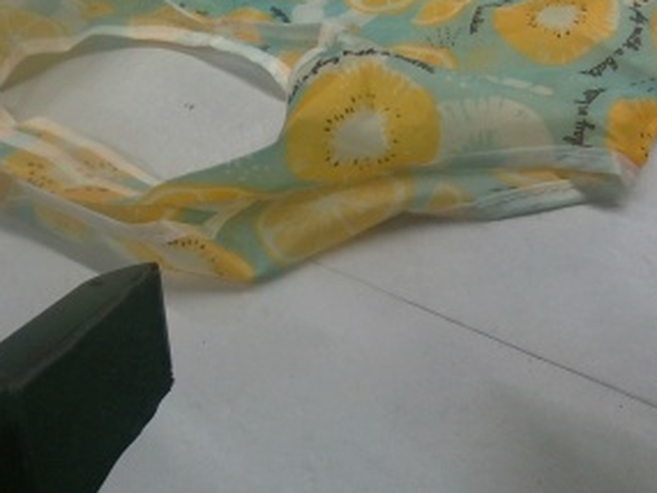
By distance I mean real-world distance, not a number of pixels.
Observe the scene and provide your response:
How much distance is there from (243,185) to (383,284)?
53mm

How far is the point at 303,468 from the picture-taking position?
0.428 ft

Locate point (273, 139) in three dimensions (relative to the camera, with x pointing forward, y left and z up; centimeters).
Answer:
(20.3, 2.2, 4.3)

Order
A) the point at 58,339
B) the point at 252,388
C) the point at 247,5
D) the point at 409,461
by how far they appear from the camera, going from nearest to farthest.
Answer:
the point at 58,339 → the point at 409,461 → the point at 252,388 → the point at 247,5

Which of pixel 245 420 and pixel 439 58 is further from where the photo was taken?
pixel 439 58

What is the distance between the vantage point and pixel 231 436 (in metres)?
0.14

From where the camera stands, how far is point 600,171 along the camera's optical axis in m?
0.15

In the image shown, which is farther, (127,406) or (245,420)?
(245,420)

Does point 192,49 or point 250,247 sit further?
point 192,49

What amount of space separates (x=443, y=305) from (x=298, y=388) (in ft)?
0.16

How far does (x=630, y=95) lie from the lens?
160 mm

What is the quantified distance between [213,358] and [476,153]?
102mm

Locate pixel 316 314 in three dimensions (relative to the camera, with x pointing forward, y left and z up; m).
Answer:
(0.154, 0.003, -0.021)

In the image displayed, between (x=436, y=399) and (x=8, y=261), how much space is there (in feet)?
0.55

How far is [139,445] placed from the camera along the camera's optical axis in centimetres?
14.4

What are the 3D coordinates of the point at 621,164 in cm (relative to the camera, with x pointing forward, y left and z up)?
(14.6, -9.0, 2.5)

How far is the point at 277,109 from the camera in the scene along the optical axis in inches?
8.34

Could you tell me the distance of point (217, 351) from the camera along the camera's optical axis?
155 mm

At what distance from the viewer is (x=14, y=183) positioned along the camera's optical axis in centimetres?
17.9

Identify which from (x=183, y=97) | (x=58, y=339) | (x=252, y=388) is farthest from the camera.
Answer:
(x=183, y=97)

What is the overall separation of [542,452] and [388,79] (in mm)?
111

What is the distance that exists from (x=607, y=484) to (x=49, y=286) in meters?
0.18

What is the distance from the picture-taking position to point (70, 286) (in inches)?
7.20
